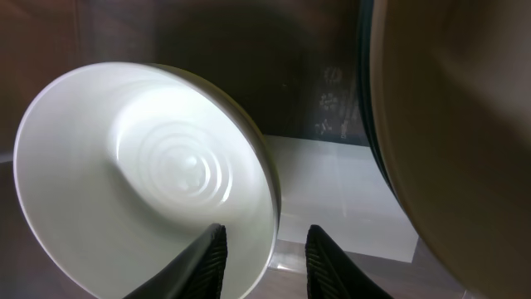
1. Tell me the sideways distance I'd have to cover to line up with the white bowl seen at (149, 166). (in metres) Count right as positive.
-0.071
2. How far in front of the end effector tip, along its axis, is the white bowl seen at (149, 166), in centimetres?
7.5
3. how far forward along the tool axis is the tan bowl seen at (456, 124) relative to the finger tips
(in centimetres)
6.0
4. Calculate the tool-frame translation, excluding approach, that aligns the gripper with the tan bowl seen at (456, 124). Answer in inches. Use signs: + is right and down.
[4.0, -1.0]
